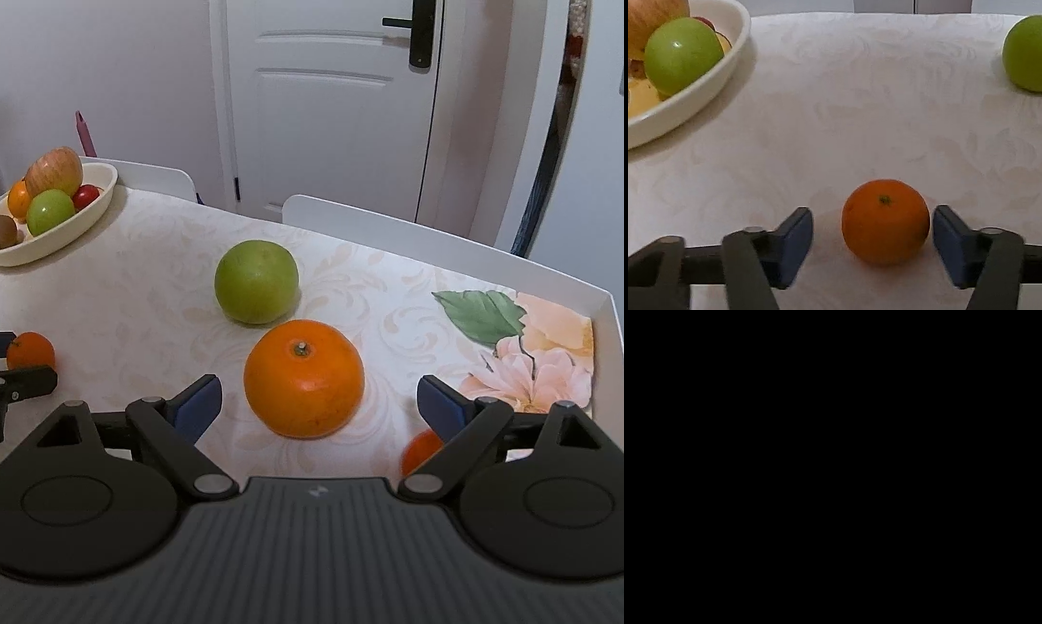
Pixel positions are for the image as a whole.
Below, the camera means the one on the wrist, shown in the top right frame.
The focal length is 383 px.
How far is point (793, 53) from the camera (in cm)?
28.8
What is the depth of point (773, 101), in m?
0.245
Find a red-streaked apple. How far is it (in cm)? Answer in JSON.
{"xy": [646, 13], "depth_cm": 21.8}
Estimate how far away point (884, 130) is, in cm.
22.0
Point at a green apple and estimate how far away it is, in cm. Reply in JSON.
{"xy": [685, 61], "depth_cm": 21.2}
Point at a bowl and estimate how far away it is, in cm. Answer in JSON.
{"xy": [639, 133], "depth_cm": 19.2}
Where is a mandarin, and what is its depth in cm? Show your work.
Position in the image: (885, 221)
Edge pixels: (885, 179), (885, 267)
Span in the image = 267 - 179 = 88 px
True span ≈ 3.6 cm
Distance = focal length * true span / span in the image = 383 * 3.6 / 88 = 15.7 cm
